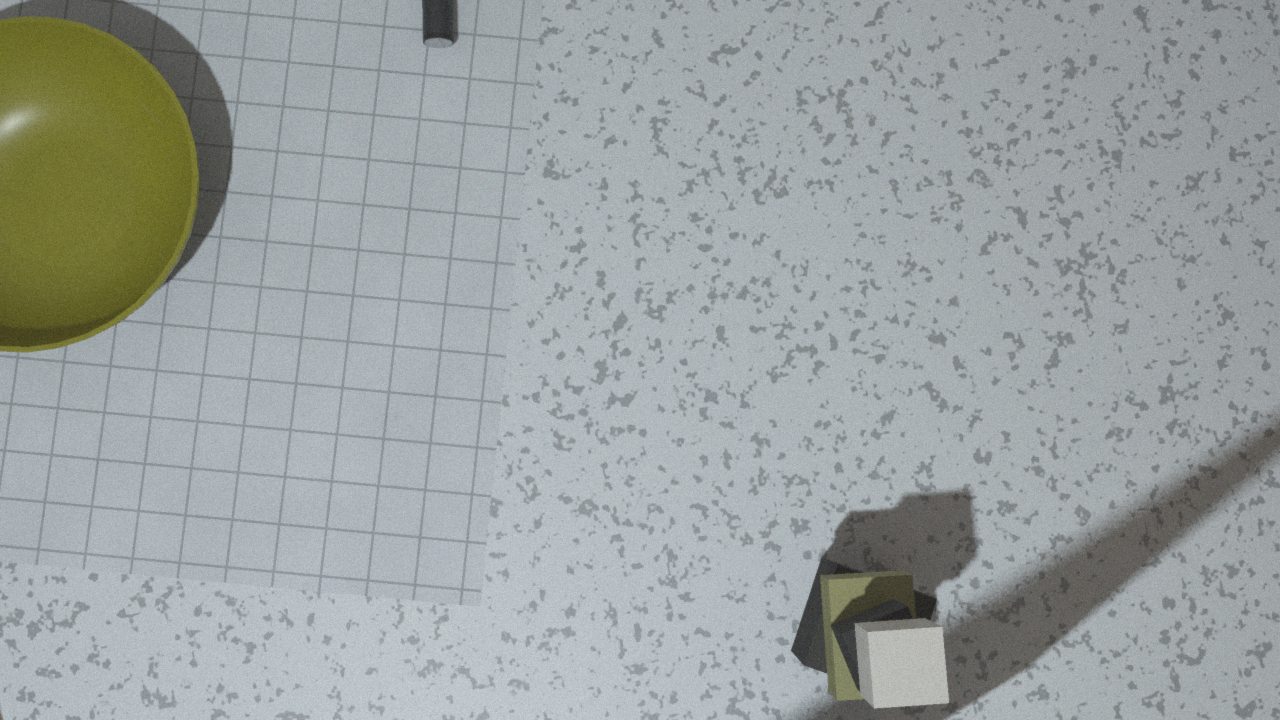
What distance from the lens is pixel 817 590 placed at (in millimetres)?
697

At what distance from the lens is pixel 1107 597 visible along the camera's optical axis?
0.720m

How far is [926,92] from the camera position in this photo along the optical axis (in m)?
0.747

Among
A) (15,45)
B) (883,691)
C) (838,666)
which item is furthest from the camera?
(15,45)

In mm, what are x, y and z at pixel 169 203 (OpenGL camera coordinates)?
(-273, 91, -725)

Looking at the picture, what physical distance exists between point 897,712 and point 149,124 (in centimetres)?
54.9

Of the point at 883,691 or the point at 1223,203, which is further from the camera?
the point at 1223,203

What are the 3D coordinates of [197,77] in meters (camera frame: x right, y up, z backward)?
(-0.264, 0.169, -0.746)

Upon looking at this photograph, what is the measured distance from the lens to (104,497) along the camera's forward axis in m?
0.723

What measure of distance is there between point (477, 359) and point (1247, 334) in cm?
45.2

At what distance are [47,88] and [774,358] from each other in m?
0.453

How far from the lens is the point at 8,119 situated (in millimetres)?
732

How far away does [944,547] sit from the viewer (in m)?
0.722

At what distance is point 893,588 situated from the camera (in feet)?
2.087

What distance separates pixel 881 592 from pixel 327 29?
457mm

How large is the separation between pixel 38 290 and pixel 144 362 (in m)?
0.073

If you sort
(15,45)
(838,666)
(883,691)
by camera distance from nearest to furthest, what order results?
(883,691), (838,666), (15,45)

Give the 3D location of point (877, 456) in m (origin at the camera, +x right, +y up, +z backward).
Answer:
(0.138, -0.056, -0.727)

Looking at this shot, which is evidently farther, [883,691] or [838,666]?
[838,666]

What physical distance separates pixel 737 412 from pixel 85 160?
1.351 feet

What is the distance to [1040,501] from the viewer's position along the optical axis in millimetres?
725

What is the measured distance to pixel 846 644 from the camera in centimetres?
59.9
